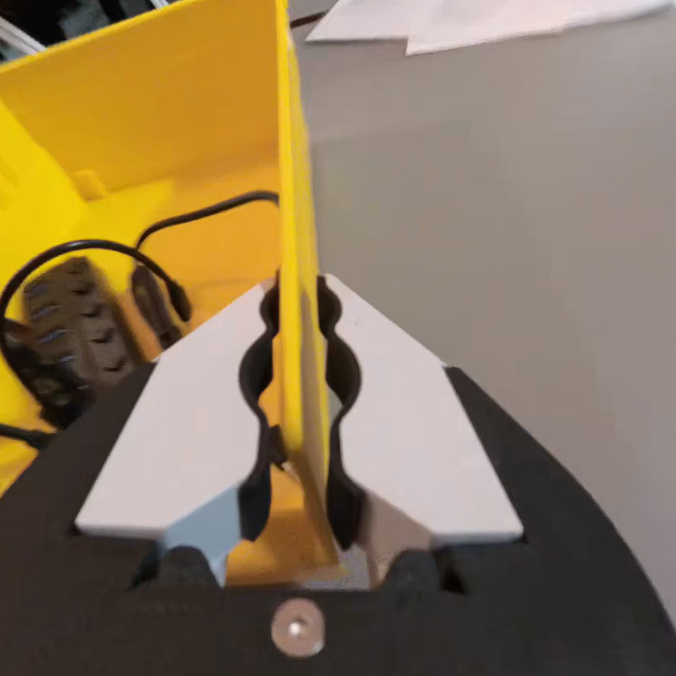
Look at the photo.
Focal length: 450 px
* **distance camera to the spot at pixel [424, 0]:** 403 mm
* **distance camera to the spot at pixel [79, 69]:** 258 mm
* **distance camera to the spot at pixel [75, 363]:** 198 mm
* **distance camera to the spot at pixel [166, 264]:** 269 mm
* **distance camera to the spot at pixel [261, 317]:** 113 mm
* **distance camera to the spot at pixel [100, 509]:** 65 mm
